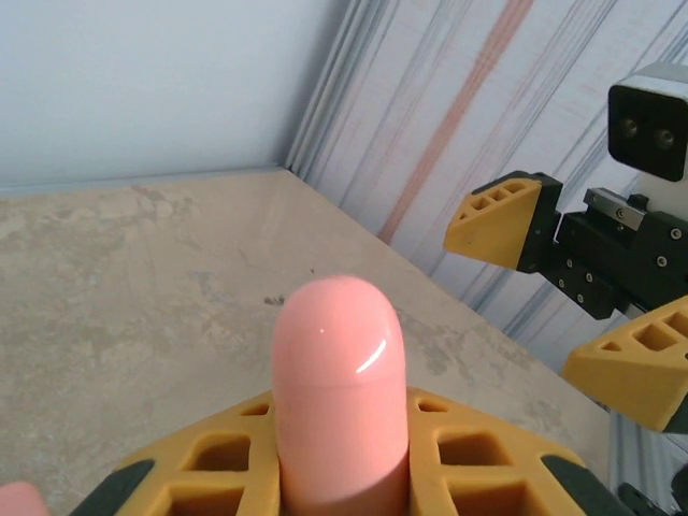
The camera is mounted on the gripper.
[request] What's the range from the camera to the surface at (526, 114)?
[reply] roughly 67.3 centimetres
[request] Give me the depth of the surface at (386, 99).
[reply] roughly 79.0 centimetres
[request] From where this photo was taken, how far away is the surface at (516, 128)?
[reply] roughly 68.5 centimetres
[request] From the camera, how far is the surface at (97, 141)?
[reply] roughly 61.3 centimetres
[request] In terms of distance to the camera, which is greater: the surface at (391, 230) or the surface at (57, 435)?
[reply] the surface at (391, 230)
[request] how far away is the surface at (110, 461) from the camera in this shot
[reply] roughly 29.6 centimetres
